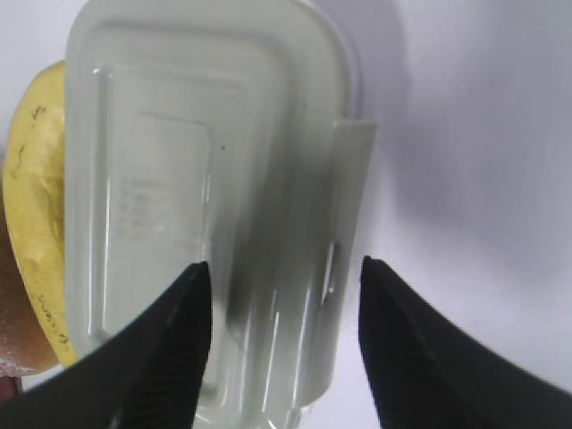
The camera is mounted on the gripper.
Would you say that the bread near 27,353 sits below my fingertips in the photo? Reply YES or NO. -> YES.
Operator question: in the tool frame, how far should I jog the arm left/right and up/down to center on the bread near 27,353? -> To center the bread near 27,353 on the tool axis, the gripper moves 5.1 inches left and 3.6 inches down.
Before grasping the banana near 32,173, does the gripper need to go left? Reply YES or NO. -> YES
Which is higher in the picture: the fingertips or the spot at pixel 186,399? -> The fingertips are higher in the picture.
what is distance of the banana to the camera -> The banana sits about 8.0 inches away.
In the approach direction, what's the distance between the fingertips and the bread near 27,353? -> 2.9 inches or so.
